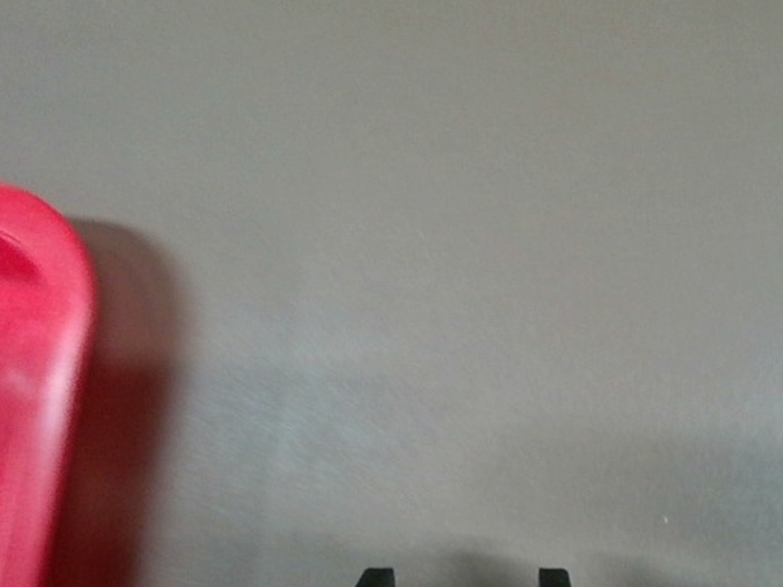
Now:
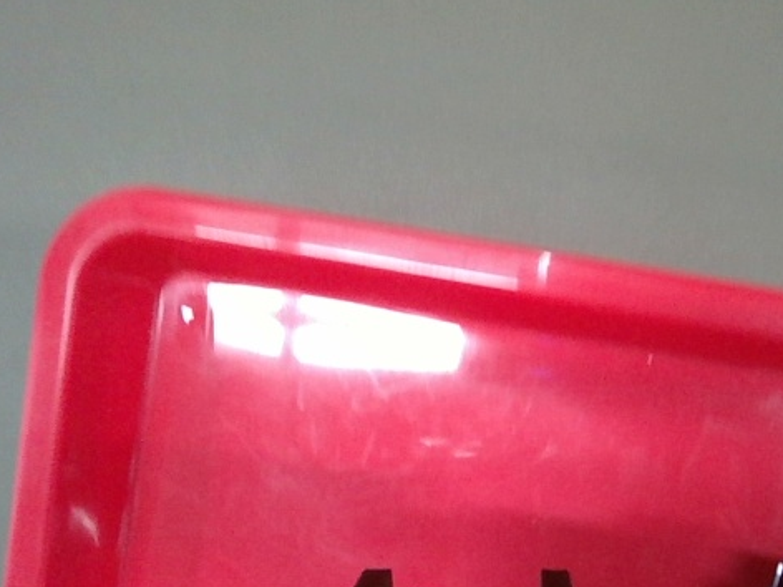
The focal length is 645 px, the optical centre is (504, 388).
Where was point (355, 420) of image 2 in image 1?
out of view
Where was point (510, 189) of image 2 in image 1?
out of view
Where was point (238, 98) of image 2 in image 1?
out of view
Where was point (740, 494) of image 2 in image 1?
out of view
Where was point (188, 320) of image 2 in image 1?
out of view
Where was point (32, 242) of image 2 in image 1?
out of view
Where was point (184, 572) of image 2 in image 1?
out of view
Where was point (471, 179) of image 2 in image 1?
out of view
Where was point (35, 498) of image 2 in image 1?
out of view
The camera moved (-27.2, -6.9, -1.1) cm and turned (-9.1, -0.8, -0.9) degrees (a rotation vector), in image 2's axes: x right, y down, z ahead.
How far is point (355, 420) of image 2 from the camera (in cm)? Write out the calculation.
Same point in image 1: out of view, so can't triangulate
Depth ~ 23.3 cm
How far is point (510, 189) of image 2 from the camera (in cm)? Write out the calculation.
Same point in image 1: out of view, so can't triangulate
Depth ~ 22.6 cm
